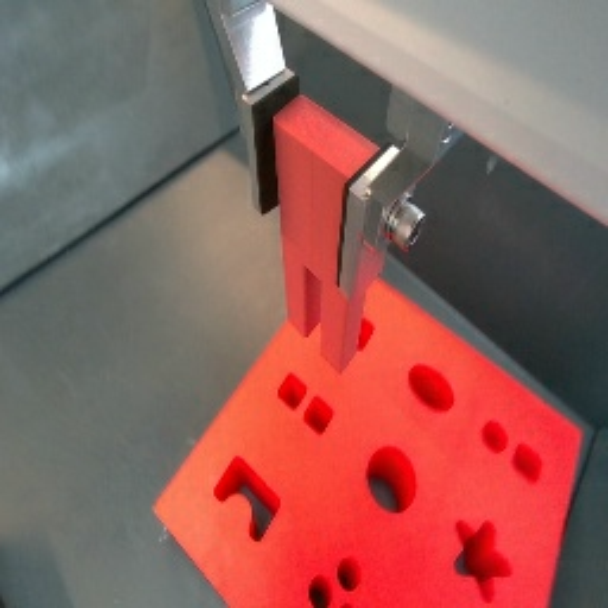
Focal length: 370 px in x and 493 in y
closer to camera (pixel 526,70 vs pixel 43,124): pixel 526,70
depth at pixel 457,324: 38.7 centimetres
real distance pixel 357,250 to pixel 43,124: 42.5 centimetres
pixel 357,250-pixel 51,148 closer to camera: pixel 357,250
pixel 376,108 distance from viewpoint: 41.6 centimetres
